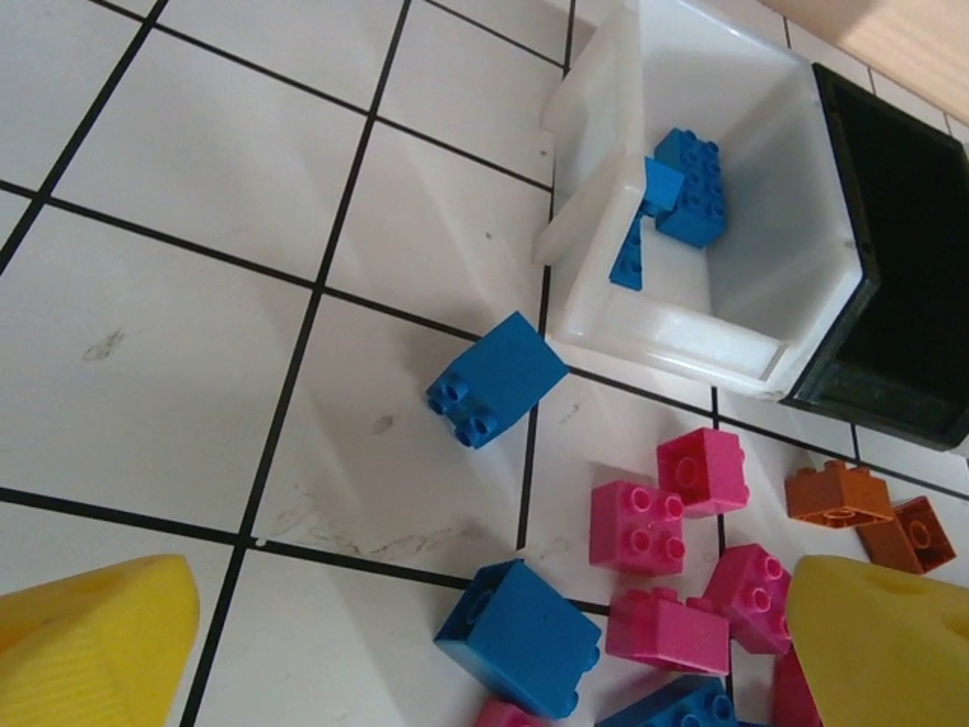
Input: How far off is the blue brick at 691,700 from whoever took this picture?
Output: 8.4 inches.
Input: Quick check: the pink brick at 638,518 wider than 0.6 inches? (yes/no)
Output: Yes.
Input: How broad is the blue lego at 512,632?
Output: 1.8 inches.
